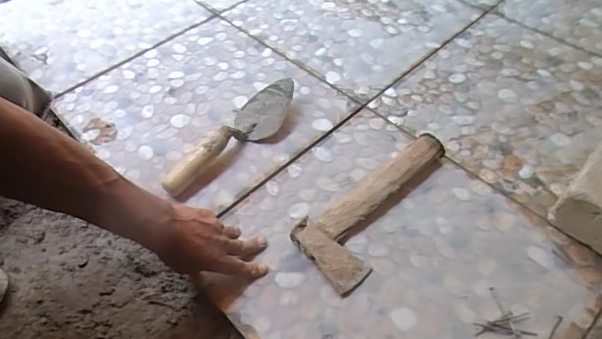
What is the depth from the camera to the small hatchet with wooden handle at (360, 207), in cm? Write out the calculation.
Edges: (309, 259), (443, 145)
Real size parallel to the image plane ≈ 24.0 cm
Size in the image = √((443 - 309)² + (259 - 145)²) = 176 px
Focal length ≈ 430 px
Distance from the camera = focal length · real size / size in the image = 430 · 24.0 / 176 = 58.6 cm
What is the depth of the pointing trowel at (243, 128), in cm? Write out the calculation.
Edges: (167, 194), (294, 85)
Real size parallel to the image plane ≈ 26.3 cm
Size in the image = √((294 - 167)² + (194 - 85)²) = 167 px
Distance from the camera = focal length · real size / size in the image = 430 · 26.3 / 167 = 67.7 cm
